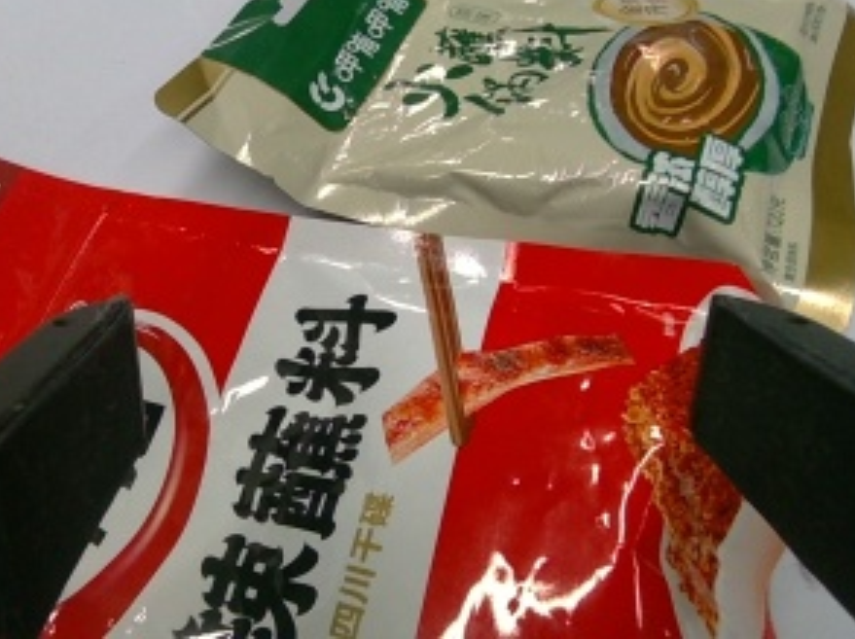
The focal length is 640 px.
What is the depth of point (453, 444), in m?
0.124
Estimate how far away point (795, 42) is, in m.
0.174
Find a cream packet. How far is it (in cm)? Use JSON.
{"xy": [544, 115], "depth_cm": 16.6}
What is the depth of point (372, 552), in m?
0.118
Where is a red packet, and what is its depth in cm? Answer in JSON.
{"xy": [342, 477], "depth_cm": 12.9}
